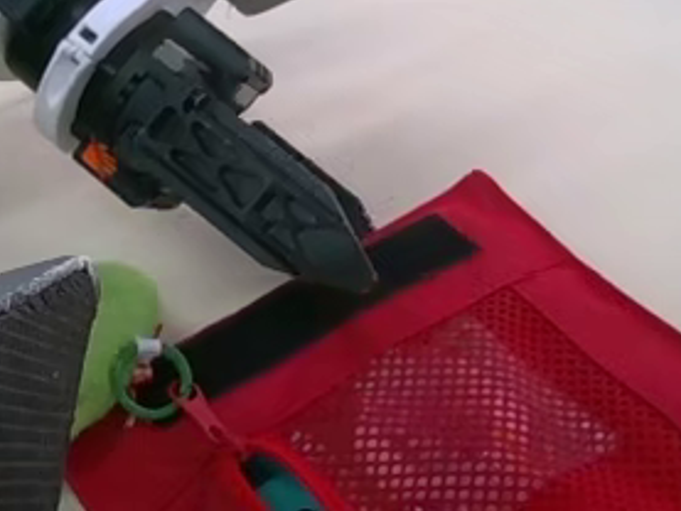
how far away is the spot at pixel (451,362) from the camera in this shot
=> about 30.4 centimeters
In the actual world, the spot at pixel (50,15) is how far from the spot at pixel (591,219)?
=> about 21.1 centimeters
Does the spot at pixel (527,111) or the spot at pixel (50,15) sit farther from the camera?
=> the spot at pixel (527,111)
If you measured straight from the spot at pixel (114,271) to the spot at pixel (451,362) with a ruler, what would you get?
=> about 11.9 centimeters
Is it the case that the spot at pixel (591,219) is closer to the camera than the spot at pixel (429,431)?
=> no
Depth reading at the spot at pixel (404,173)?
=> about 38.1 centimeters
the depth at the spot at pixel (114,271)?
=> about 32.7 centimeters
